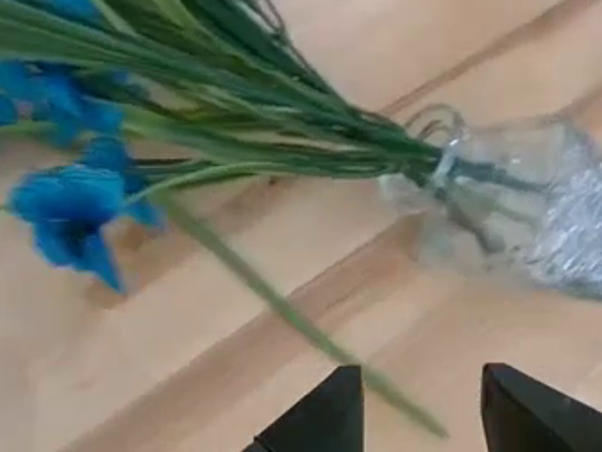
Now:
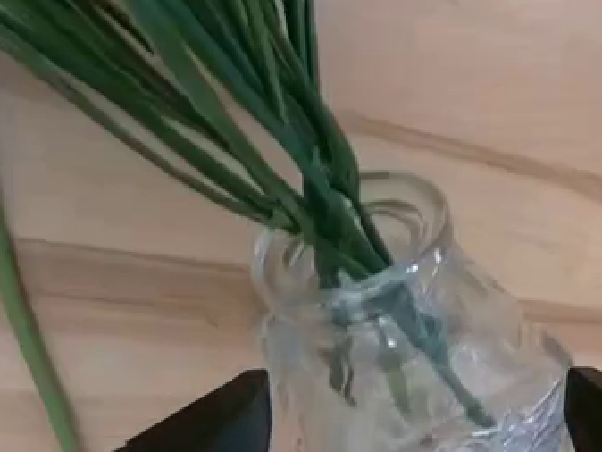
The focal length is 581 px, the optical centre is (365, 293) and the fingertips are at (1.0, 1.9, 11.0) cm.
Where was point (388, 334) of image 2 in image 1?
[469, 186]
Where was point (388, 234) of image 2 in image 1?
[436, 140]
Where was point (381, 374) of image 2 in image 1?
[491, 211]
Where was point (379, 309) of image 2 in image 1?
[454, 177]
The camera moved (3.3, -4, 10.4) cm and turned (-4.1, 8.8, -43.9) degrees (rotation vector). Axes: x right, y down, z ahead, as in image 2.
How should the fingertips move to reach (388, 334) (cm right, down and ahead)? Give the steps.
In image 1: (469, 186)
Lens distortion: small
Without the rotation = (469, 186) rotated by (4.1, -8.8, 43.9) degrees = (447, 218)
Disparity in y = 218 - 334 = -116 px
Pixels from centre = 218 - 293 = -75 px
Depth = (focal length · move down - pixels from centre · move ahead) / disparity = (581 · (-4) - (-75) · 10.4) / (-116) = (-2324 - (-780)) / (-116) = -1544 / (-116) = 13.3 cm
Right of the camera = (x - centre x) · depth / focal length = (388 - 365) · 13.3 / 581 = 0.5 cm
Down from the camera = (y - centre y) · depth / focal length = (334 - 293) · 13.3 / 581 = 0.9 cm
Offset = (right, down, depth) - fingertips = (0.5, 0.9, 13.3) - (1.0, 1.9, 11.0) = (-0.5, -1.0, 2.3) cm
Would closing now pinch that exact spot? no
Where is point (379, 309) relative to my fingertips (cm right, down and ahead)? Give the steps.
In image 1: (454, 177)
Lens distortion: small
Without the rotation = (454, 177) rotated by (4.1, -8.8, 43.9) degrees = (443, 202)
Disparity in y = 202 - 309 = -107 px
Pixels from centre = 202 - 293 = -91 px
Depth = (focal length · move down - pixels from centre · move ahead) / disparity = (581 · (-4) - (-91) · 10.4) / (-107) = (-2324 - (-946.4)) / (-107) = -1377.6 / (-107) = 12.9 cm
Right of the camera = (x - centre x) · depth / focal length = (379 - 365) · 12.9 / 581 = 0.3 cm
Down from the camera = (y - centre y) · depth / focal length = (309 - 293) · 12.9 / 581 = 0.4 cm
Offset = (right, down, depth) - fingertips = (0.3, 0.4, 12.9) - (1.0, 1.9, 11.0) = (-0.7, -1.5, 1.9) cm
Would closing now pinch that exact spot? no
